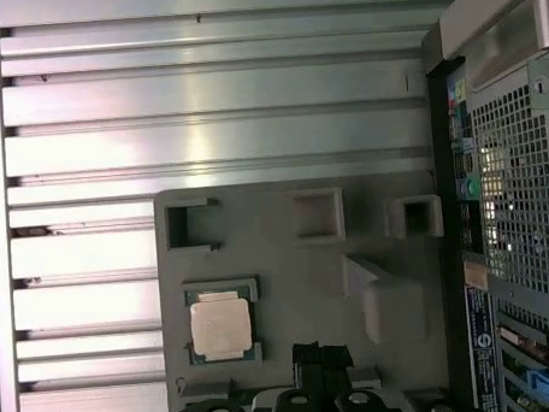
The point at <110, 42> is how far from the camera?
Roughly 14.7 inches.
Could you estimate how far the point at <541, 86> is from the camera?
Maybe 9.0 inches.
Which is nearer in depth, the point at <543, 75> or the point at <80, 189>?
The point at <543, 75>, it seems.
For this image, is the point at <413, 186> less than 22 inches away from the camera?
Yes
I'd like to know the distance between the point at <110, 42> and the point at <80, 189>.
roughly 4.7 inches
